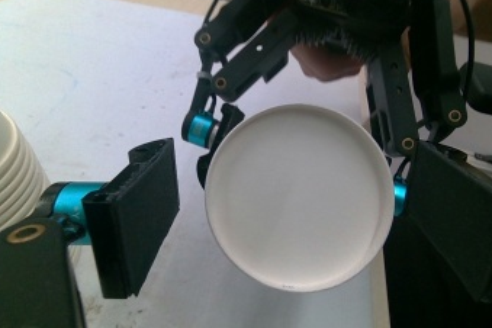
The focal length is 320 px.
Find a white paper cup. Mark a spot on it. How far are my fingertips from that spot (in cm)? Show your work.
Where the fingertips would meet: at (291, 174), depth ≈ 11.4 cm
White paper cup: at (299, 187), depth ≈ 8.9 cm
Ahead = object depth − fingertip depth = 8.9 − 11.4 = -2.5 cm
Right of the fingertips ≈ 0.0 cm
Down from the fingertips ≈ 0.2 cm
Distance = √(ahead² + right² + down²) = √((-2.5)² + 0.0² + 0.2²) = 2.5 cm
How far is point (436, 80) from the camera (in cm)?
13.6
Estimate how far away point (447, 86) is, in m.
0.134
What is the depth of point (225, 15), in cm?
13.8
